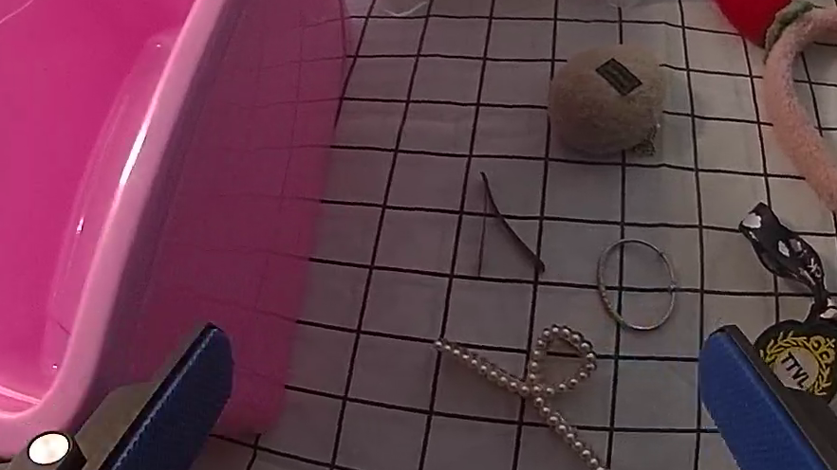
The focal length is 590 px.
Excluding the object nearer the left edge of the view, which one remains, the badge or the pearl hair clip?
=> the badge
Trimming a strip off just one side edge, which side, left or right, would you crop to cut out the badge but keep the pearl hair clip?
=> right
